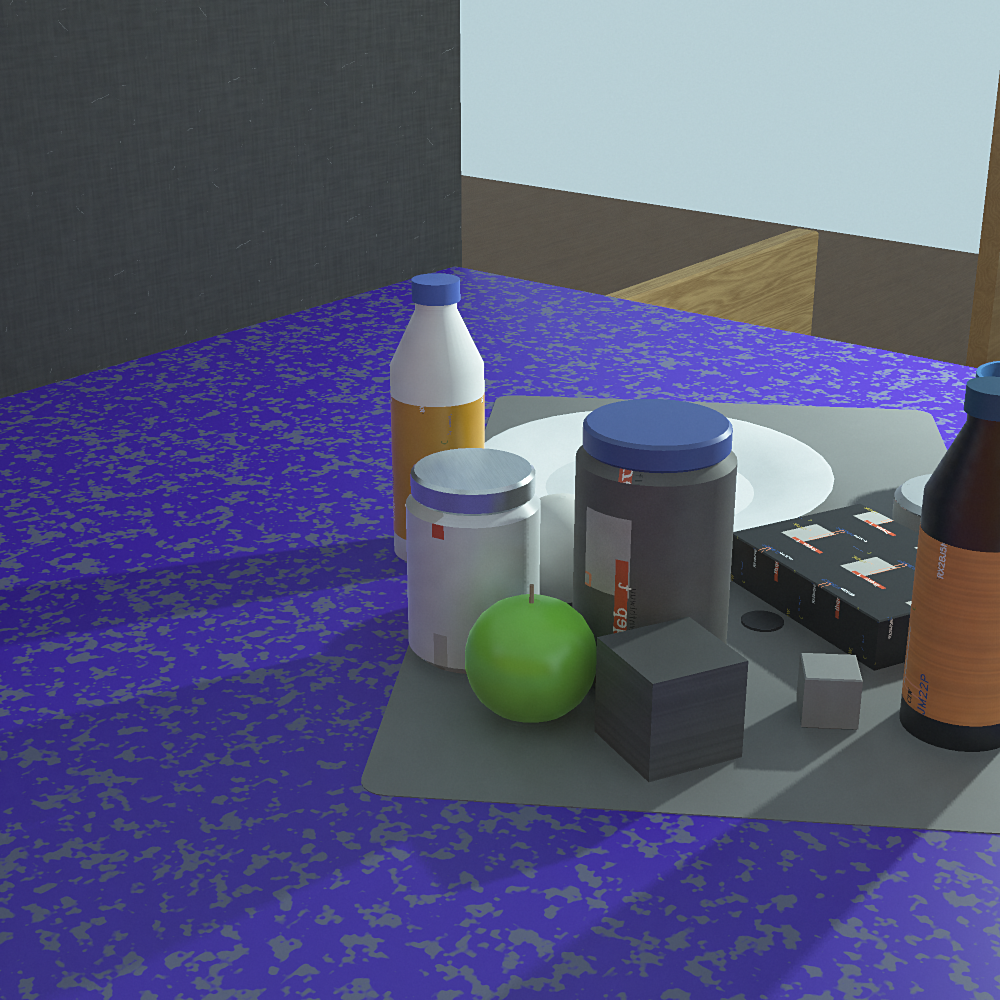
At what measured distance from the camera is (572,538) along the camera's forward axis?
941 millimetres

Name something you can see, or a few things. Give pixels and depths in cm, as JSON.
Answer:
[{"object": "coin", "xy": [762, 621], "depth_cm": 95.2}, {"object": "block", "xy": [670, 698], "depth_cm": 77.9}]

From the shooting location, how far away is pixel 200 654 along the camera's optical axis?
918 millimetres

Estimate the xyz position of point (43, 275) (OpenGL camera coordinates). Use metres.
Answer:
(-0.384, 0.189, -1.350)

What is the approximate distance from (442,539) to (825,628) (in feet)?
0.775

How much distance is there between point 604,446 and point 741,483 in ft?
1.167

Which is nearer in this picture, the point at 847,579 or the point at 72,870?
the point at 72,870

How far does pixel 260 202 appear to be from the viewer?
1.525 m

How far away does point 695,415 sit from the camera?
85.1 centimetres

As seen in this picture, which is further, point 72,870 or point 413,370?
point 413,370

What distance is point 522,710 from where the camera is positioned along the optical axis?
32.27 inches

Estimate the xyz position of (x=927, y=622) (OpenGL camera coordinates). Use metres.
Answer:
(0.215, -0.062, -0.808)

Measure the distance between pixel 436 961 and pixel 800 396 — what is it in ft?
2.607

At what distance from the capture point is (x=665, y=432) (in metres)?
0.826

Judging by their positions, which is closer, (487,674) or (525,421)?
(487,674)

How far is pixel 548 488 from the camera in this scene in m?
1.145

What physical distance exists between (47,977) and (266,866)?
4.35 inches

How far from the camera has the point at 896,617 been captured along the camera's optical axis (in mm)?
892
